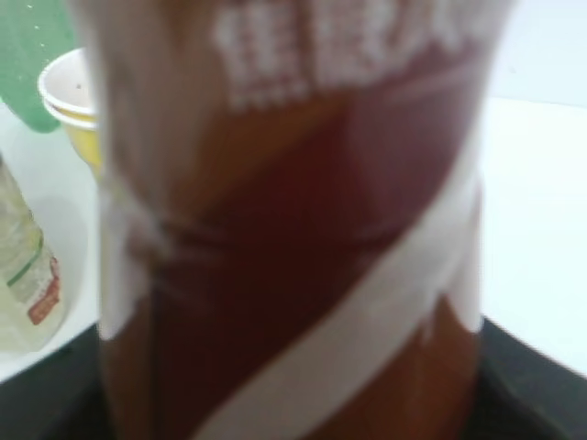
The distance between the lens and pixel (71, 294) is 208 mm.
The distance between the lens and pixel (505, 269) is 228 mm.
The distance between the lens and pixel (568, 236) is 247 mm.
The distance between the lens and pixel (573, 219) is 256 mm.
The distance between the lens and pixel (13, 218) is 158 mm.
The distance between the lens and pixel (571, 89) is 338 mm.
